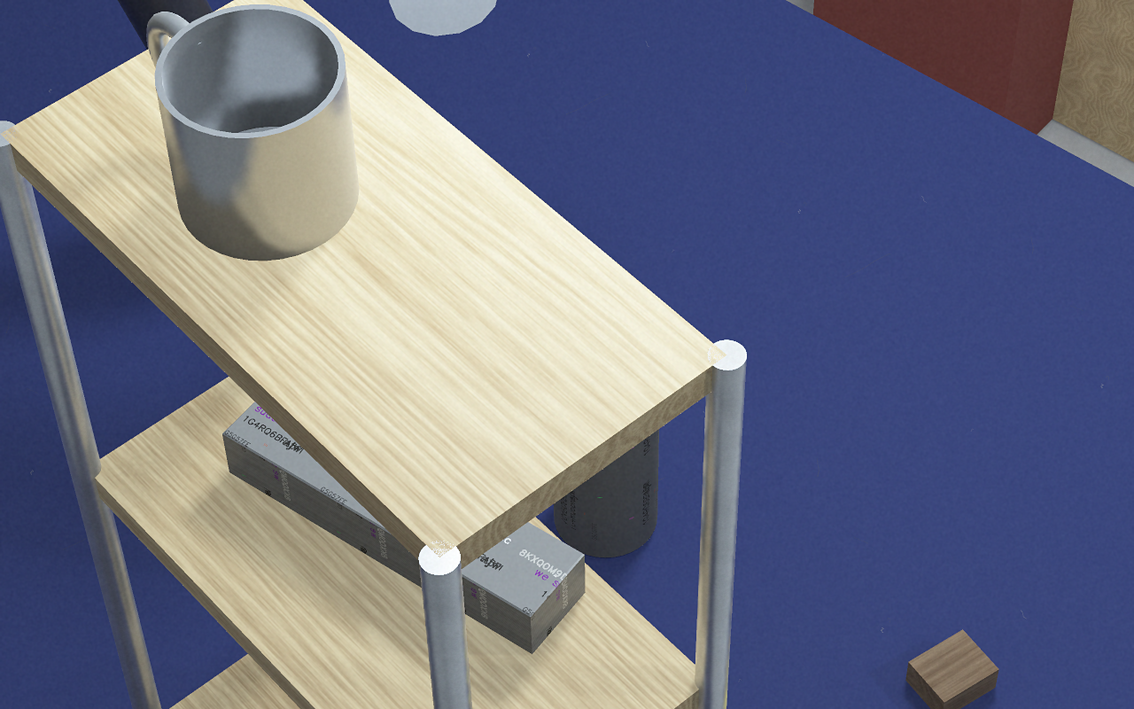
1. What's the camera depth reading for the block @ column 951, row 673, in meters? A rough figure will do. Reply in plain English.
Somewhere near 1.6 m.
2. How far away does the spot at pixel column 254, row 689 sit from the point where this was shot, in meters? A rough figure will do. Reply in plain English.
Around 1.6 m.
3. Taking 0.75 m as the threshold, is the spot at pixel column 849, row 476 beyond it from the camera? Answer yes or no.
yes
